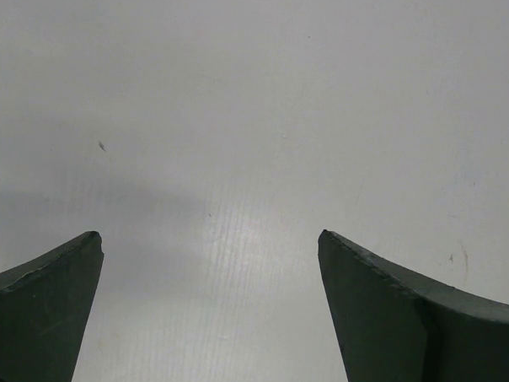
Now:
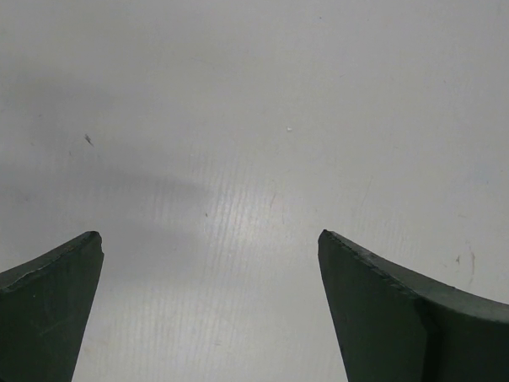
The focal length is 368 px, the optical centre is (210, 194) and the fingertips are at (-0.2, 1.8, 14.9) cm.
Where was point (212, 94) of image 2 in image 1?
[212, 105]
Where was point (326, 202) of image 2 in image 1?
[321, 203]
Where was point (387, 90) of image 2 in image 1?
[375, 99]
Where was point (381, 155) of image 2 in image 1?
[371, 159]
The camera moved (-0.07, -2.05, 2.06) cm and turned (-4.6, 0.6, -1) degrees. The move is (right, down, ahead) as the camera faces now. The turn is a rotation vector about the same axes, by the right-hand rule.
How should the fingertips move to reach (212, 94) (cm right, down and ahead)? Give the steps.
Match in image 1: (212, 105)
Lens distortion: small
With the camera's turn undone = (212, 105) rotated by (4.6, -0.6, 1) degrees = (210, 73)
Shift in y = 73 - 94 = -21 px
Pixels from centre = 73 - 194 = -121 px
Depth = (focal length * move down - pixels from centre * move ahead) / shift = (368 * (-2.05) - (-121) * 2.06) / (-21) = (-754.4 - (-249.26)) / (-21) = -505.14 / (-21) = 24.1 cm
Right of the camera = (x - centre x) * depth / focal length = (212 - 210) * 24.1 / 368 = 0.1 cm
Down from the camera = (y - centre y) * depth / focal length = (94 - 194) * 24.1 / 368 = -6.5 cm
Offset = (right, down, depth) - fingertips = (0.1, -6.5, 24.1) - (-0.2, 1.8, 14.9) = (0.3, -8.3, 9.2) cm
Between the fingers? no
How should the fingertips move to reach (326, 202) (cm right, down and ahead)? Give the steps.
Match in image 1: (321, 203)
Lens distortion: small
With the camera's turn undone = (321, 203) rotated by (4.6, -0.6, 1) degrees = (317, 175)
Shift in y = 175 - 202 = -27 px
Pixels from centre = 175 - 194 = -19 px
Depth = (focal length * move down - pixels from centre * move ahead) / shift = (368 * (-2.05) - (-19) * 2.06) / (-27) = (-754.4 - (-39.14)) / (-27) = -715.26 / (-27) = 26.5 cm
Right of the camera = (x - centre x) * depth / focal length = (326 - 210) * 26.5 / 368 = 8.4 cm
Down from the camera = (y - centre y) * depth / focal length = (202 - 194) * 26.5 / 368 = 0.6 cm
Offset = (right, down, depth) - fingertips = (8.4, 0.6, 26.5) - (-0.2, 1.8, 14.9) = (8.6, -1.2, 11.6) cm
Between the fingers? no
